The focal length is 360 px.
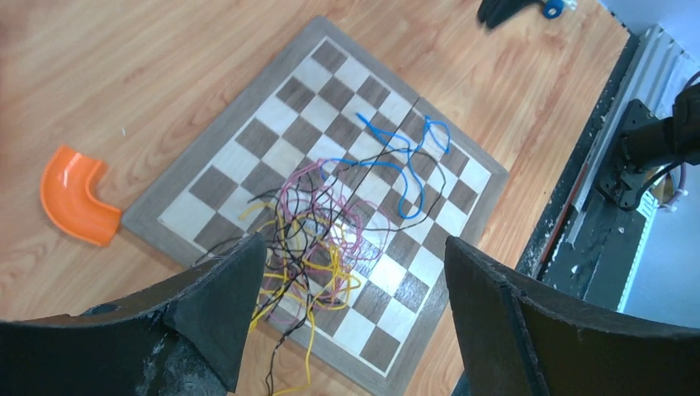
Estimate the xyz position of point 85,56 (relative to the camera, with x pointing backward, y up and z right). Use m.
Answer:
(-0.321, 0.132, -0.247)

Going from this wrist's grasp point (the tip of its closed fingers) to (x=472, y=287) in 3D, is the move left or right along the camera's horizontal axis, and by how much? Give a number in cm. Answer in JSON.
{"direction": "right", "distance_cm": 3.9}

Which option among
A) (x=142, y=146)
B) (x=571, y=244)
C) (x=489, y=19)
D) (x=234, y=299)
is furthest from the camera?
(x=571, y=244)

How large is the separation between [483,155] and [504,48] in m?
0.199

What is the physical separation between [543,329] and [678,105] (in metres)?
0.559

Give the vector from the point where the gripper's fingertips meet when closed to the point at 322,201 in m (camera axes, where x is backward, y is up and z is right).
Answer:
(-0.190, 0.017, -0.031)

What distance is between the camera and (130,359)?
0.061 metres

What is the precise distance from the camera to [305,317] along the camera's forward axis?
305 millimetres

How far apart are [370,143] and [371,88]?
0.208 ft

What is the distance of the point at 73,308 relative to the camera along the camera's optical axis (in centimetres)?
27.8

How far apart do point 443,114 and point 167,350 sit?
38.9 cm

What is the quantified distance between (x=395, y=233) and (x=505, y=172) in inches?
6.60

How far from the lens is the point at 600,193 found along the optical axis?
0.504m

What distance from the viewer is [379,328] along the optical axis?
332mm

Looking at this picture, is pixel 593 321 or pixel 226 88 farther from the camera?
pixel 226 88

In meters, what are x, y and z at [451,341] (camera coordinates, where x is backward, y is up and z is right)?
(-0.382, -0.150, 0.103)

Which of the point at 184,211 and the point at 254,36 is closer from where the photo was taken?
the point at 184,211

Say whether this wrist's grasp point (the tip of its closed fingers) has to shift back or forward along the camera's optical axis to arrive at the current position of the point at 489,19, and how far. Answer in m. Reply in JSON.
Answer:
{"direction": "forward", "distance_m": 0.081}

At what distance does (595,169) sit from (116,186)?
59.3 centimetres

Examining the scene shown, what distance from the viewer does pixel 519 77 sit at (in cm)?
50.5

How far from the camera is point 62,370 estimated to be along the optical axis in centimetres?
5.0

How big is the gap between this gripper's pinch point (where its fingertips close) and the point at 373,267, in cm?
20.0

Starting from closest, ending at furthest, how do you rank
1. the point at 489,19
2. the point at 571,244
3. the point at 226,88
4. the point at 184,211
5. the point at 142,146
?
the point at 489,19, the point at 184,211, the point at 142,146, the point at 226,88, the point at 571,244

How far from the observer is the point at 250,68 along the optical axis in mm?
372

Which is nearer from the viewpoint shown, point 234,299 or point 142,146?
point 234,299

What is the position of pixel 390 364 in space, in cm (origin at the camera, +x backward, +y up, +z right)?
(-32.9, -15.1, 3.1)

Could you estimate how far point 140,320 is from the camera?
0.064m
